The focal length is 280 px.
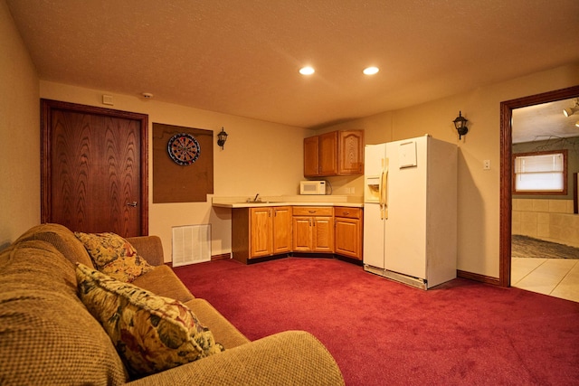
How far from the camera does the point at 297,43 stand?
7.52 feet

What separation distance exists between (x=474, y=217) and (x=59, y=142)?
494 cm

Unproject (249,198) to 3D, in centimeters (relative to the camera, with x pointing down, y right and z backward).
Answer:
(9, -67, -462)

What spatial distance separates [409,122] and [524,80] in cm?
129

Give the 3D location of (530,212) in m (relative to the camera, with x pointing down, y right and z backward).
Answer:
(0.47, 5.64, -6.52)

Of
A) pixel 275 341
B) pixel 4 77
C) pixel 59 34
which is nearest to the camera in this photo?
pixel 275 341

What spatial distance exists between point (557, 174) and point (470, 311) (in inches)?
239

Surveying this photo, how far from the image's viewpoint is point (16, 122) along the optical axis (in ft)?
6.78

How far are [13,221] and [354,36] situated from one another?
2.82m

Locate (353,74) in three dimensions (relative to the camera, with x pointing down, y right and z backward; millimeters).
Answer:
(-1229, 662, -2893)

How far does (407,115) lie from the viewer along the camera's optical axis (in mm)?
3979

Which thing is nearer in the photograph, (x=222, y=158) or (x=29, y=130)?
(x=29, y=130)

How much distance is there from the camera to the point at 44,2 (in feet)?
5.92

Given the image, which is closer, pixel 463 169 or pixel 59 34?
pixel 59 34

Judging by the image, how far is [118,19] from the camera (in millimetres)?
1989

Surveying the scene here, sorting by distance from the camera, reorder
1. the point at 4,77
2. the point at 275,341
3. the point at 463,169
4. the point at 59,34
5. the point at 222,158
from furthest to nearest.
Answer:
the point at 222,158, the point at 463,169, the point at 59,34, the point at 4,77, the point at 275,341

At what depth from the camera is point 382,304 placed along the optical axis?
8.55 ft

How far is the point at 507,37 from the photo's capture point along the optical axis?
219 cm

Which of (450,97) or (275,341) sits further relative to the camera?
(450,97)

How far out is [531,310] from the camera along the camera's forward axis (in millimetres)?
2469

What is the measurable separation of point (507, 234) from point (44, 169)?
16.9 feet

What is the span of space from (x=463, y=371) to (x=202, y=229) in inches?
136

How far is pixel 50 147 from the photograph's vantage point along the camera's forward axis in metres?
3.13
